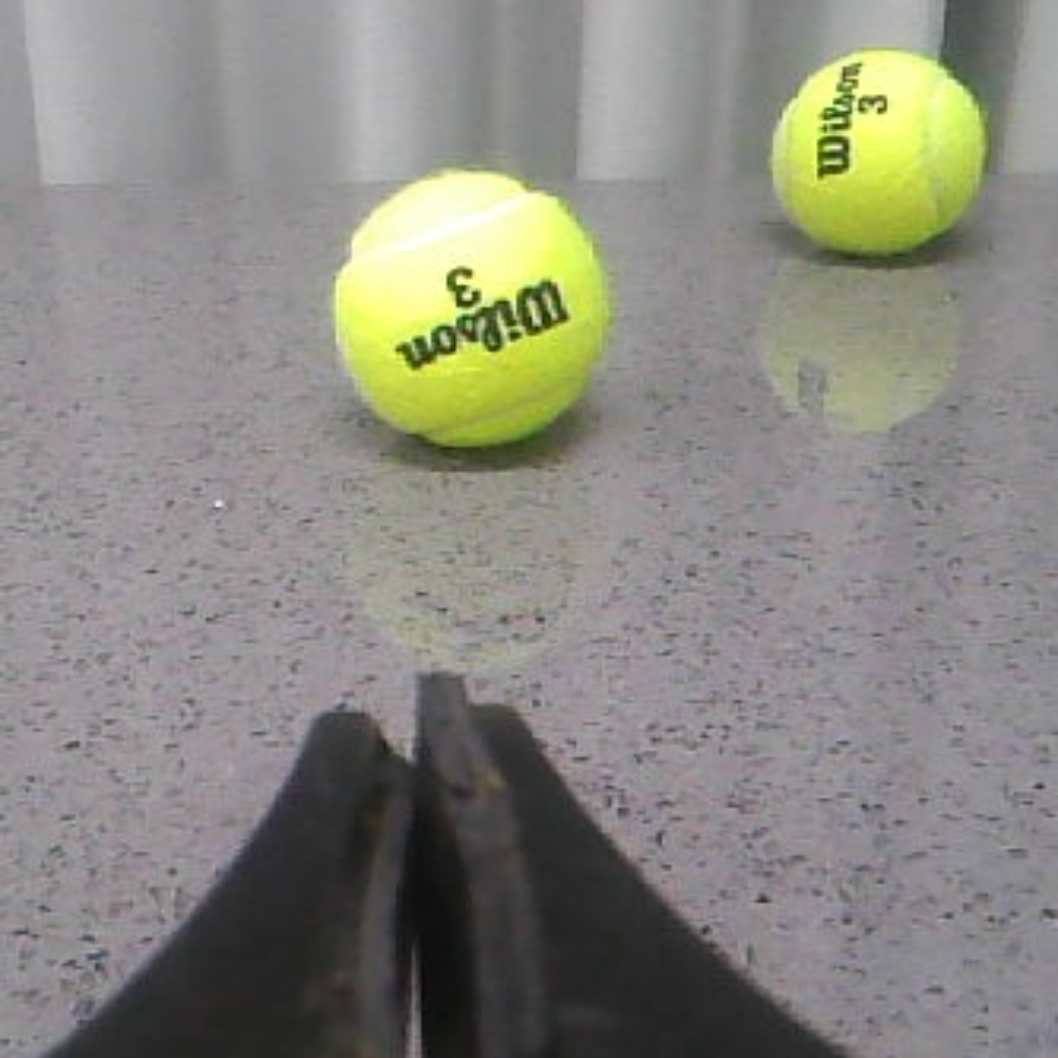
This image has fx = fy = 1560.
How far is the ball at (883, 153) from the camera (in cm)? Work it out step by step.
True span ≈ 6.6 cm
Edge pixels: (771, 153), (983, 153)
Span in the image = 983 - 771 = 212 px
Distance = focal length × true span / span in the image = 1560 × 6.6 / 212 = 48.6 cm
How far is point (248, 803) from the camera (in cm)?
25.3
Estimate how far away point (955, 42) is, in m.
0.644
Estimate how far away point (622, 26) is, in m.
0.624
